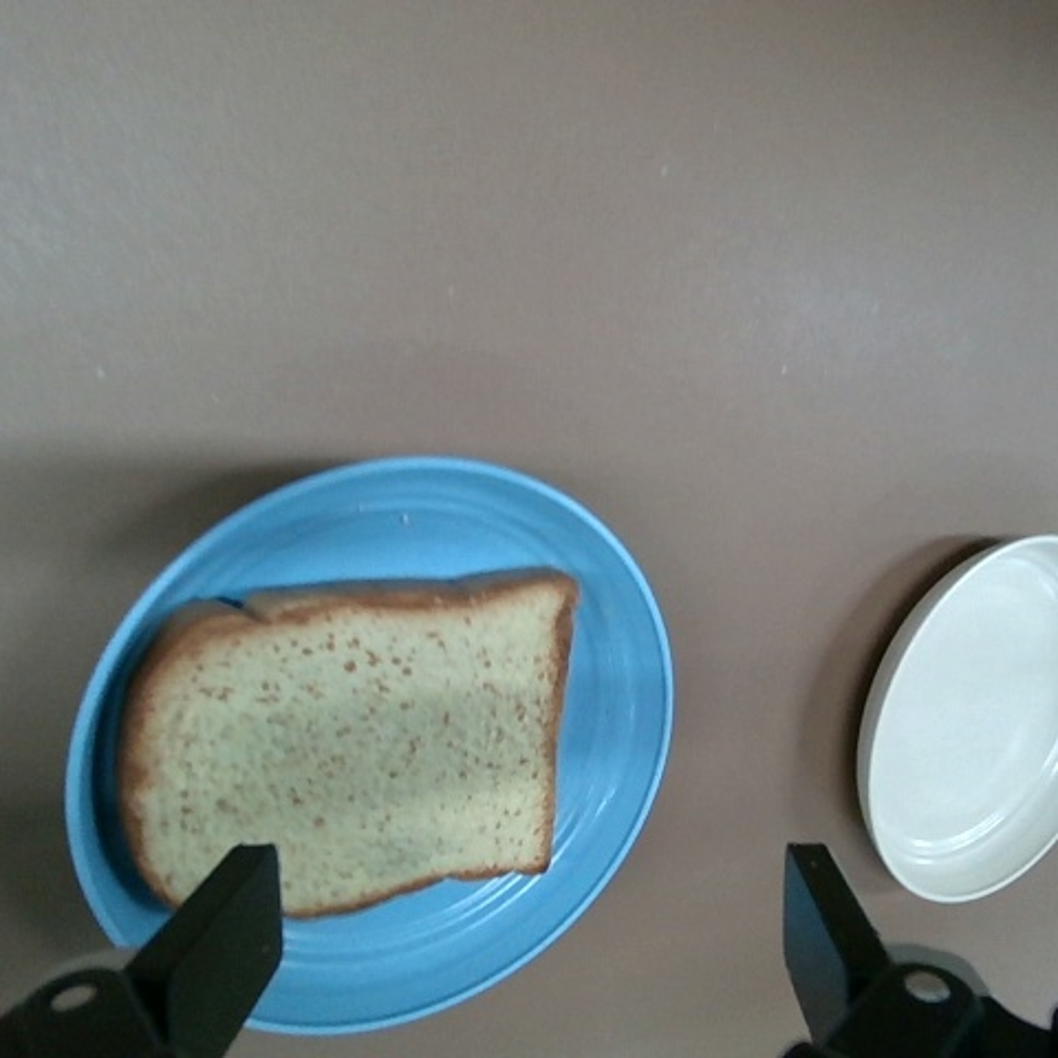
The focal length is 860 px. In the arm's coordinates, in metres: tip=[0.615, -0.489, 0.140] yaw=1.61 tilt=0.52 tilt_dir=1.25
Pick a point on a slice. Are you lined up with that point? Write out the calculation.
Slice: at (364, 728)
Going straight down, the gripper lands at: (374, 654)
Offset right in the image ≈ -0.006 m
Offset up in the image ≈ -0.024 m
Image right, in the arm's axes = (cos(yaw), sin(yaw)) = (cos(1.61), sin(1.61)) = (-0.039, 0.999)
Image up, in the arm's axes = (-sin(yaw), cos(yaw)) = (-0.999, -0.039)
Move = offset right * image right + offset up * image up = -0.006 * (-0.039, 0.999) + (-0.024) * (-0.999, -0.039) = (0.024, -0.005) m
Goal = tip + move = (0.615, -0.489) + (0.024, -0.005) = (0.639, -0.494) m
Distance to move = sqrt(0.024^2 + (-0.005)^2) = 0.025 m
Lined up (within 0.02 m)? 0.025 >= 0.02, so no
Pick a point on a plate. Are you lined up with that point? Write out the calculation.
Plate: at (1001, 682)
Going straight down, the gripper lands at: (374, 654)
Offset right in the image ≈ 0.338 m
Offset up in the image ≈ -0.097 m
Image right, in the arm's axes = (cos(yaw), sin(yaw)) = (cos(1.61), sin(1.61)) = (-0.039, 0.999)
Image up, in the arm's axes = (-sin(yaw), cos(yaw)) = (-0.999, -0.039)
Move = offset right * image right + offset up * image up = 0.338 * (-0.039, 0.999) + (-0.097) * (-0.999, -0.039) = (0.084, 0.341) m
Goal = tip + move = (0.615, -0.489) + (0.084, 0.341) = (0.699, -0.148) m
Distance to move = sqrt(0.084^2 + 0.341^2) = 0.351 m
Lined up (within 0.02 m)? 0.351 >= 0.02, so no
